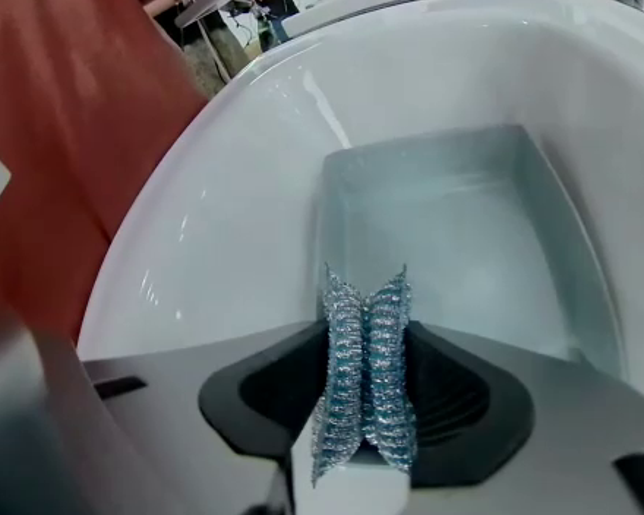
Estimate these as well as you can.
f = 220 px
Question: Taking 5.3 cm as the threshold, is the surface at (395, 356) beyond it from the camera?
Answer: yes

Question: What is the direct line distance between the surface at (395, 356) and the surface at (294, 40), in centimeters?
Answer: 33 cm

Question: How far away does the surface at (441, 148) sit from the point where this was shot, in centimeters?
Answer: 13 cm

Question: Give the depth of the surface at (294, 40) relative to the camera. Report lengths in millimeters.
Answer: 199 mm

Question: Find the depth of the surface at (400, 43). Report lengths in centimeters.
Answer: 14 cm

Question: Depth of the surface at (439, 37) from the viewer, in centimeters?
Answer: 12 cm

